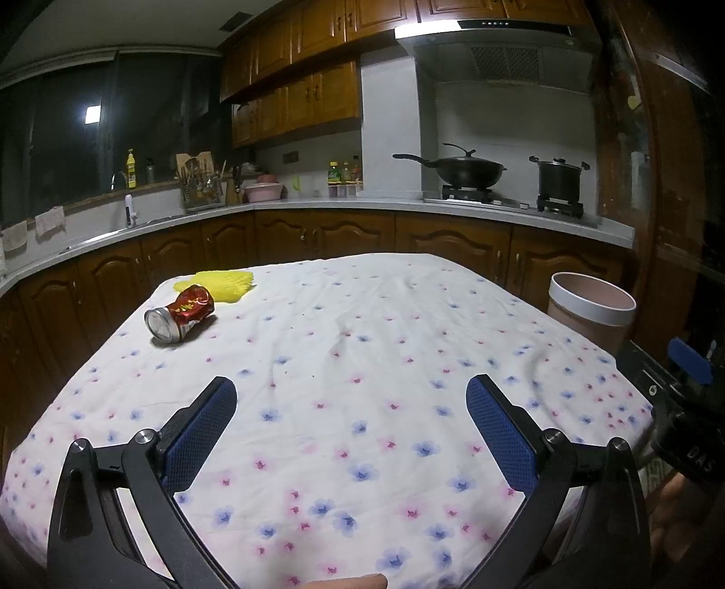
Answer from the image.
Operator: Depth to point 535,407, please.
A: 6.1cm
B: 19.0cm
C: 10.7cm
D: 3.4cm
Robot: B: 19.0cm
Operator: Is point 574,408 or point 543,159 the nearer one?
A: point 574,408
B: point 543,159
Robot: A: point 574,408
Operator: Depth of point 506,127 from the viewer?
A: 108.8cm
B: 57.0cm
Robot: A: 108.8cm
